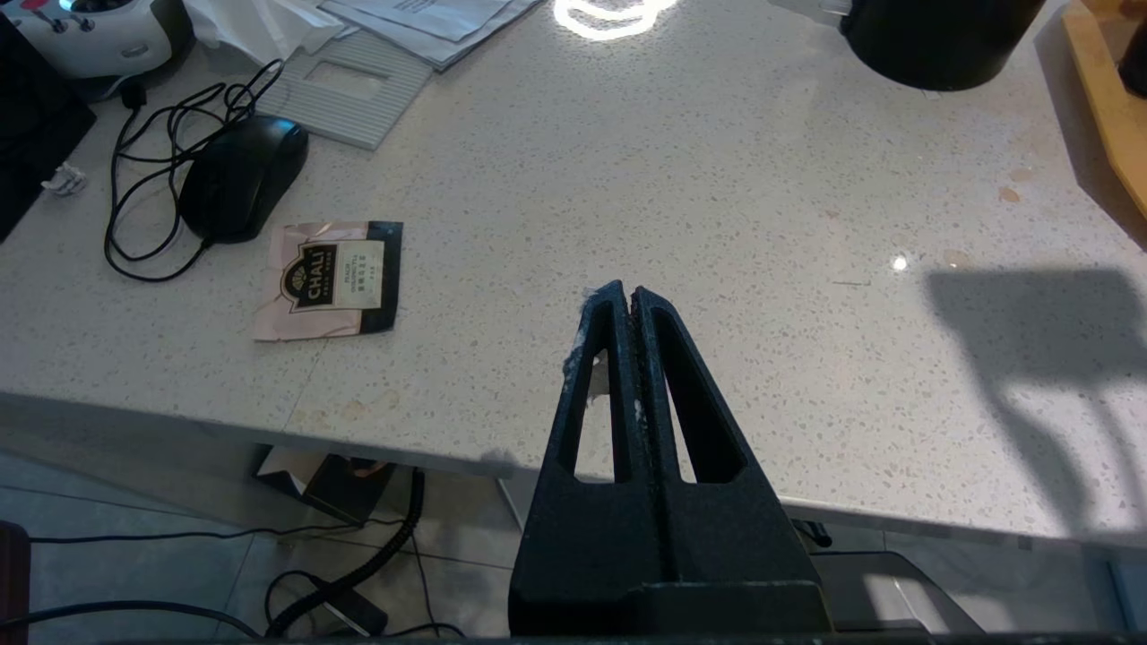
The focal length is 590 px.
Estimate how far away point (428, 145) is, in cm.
45.2
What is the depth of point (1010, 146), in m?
0.450
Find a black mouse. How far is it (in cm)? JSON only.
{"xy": [248, 164], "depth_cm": 40.8}
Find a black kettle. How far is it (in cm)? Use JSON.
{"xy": [937, 43], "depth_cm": 45.1}
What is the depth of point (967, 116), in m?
0.467
